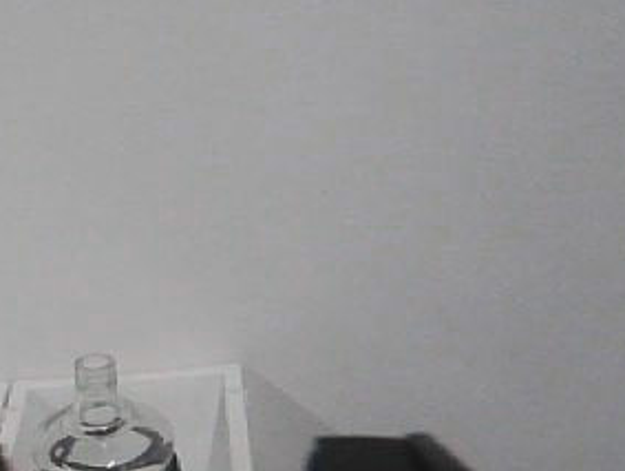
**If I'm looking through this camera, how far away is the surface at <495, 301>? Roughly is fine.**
0.76 meters

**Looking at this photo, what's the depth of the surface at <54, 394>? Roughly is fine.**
0.73 meters

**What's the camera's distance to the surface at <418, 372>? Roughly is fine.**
0.77 meters

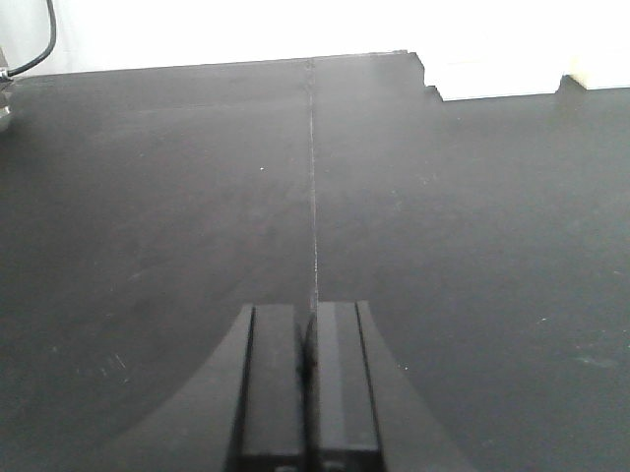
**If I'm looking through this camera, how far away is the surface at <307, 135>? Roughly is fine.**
0.53 meters

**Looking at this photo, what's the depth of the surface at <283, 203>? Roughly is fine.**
0.42 meters

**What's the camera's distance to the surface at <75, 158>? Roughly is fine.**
0.53 meters

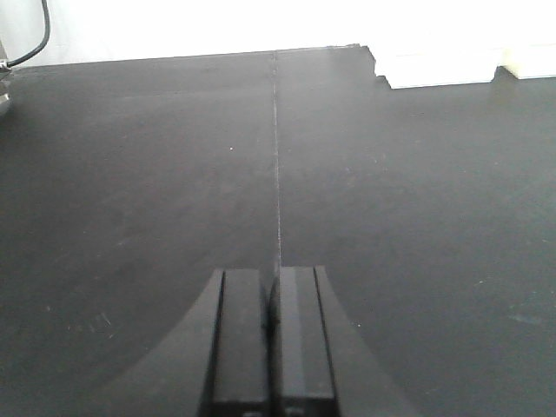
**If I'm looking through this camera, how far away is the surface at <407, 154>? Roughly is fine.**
0.44 meters

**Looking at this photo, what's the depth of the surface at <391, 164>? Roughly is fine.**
0.42 meters

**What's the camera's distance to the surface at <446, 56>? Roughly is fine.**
0.54 meters

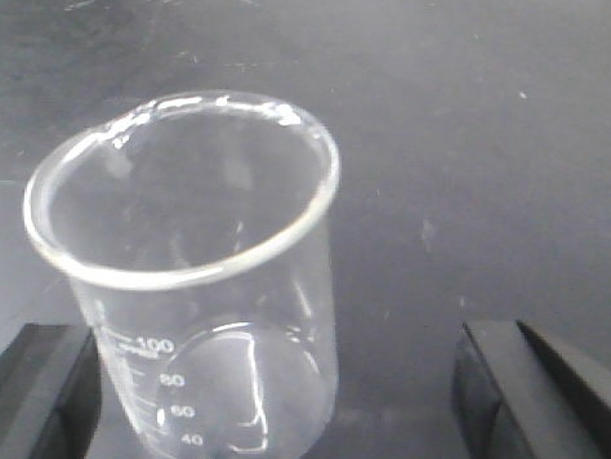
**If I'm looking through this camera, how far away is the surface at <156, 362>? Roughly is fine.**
0.12 meters

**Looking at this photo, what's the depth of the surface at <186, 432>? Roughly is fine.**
0.14 meters

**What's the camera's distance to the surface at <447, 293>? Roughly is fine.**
0.19 meters

